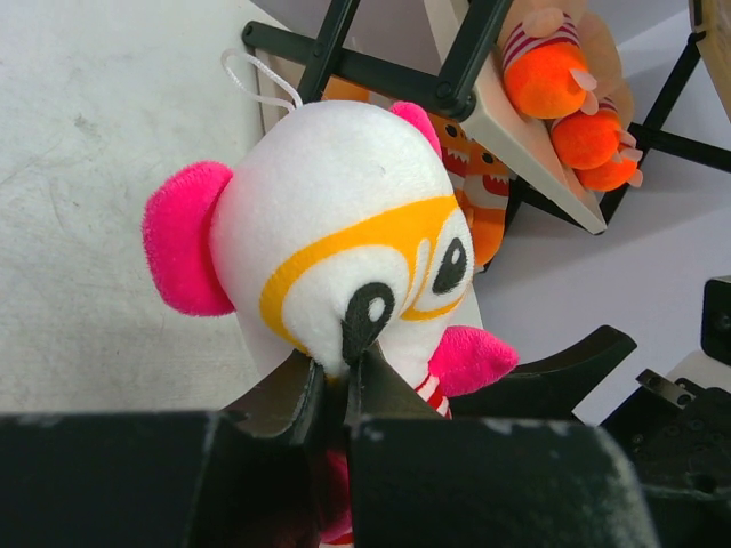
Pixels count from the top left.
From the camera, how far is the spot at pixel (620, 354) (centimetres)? 23.5 centimetres
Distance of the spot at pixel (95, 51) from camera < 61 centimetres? Yes
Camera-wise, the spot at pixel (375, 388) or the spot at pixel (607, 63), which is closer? The spot at pixel (375, 388)
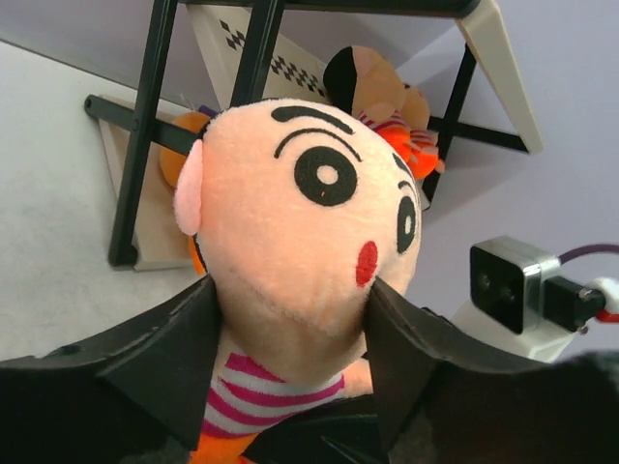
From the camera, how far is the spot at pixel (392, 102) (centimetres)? 50.6 centimetres
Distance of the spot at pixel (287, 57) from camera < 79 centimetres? Yes
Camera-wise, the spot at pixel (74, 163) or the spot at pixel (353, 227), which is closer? The spot at pixel (353, 227)
